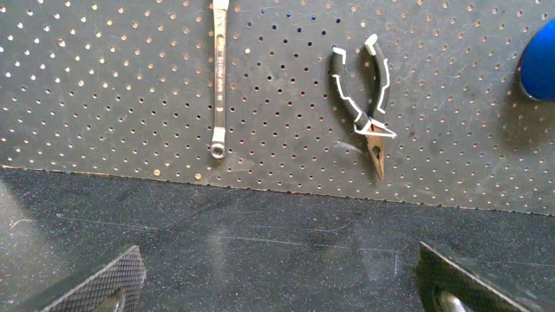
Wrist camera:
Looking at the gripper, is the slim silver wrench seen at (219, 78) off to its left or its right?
Left.
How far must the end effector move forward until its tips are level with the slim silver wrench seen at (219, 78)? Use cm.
22.8 centimeters.
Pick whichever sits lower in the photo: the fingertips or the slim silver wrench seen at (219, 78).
The fingertips.
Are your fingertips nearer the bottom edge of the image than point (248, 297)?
No.
